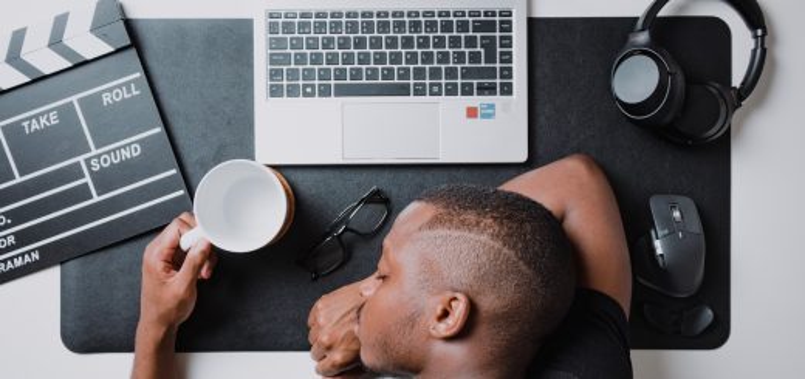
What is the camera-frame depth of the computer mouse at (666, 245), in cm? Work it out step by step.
Opposite edges: (671, 194), (672, 296)
Real size parallel to the image plane ≈ 13.8 cm
Size in pixels = sqrt((672 - 671)^2 + (296 - 194)^2) = 102 px
Focal length ≈ 650 px
Depth = focal length * real size / size in pixels = 650 * 13.8 / 102 = 87.9 cm
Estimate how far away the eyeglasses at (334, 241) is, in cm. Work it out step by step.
Opposite edges: (306, 271), (387, 194)
Real size parallel to the image plane ≈ 15.5 cm
Size in pixels = sqrt((387 - 306)^2 + (271 - 194)^2) = 112 px
Depth = focal length * real size / size in pixels = 650 * 15.5 / 112 = 90.0 cm
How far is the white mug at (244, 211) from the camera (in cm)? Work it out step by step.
Opposite edges: (193, 206), (294, 206)
Real size parallel to the image plane ≈ 13.5 cm
Size in pixels = 294 - 193 = 101 px
Depth = focal length * real size / size in pixels = 650 * 13.5 / 101 = 86.9 cm
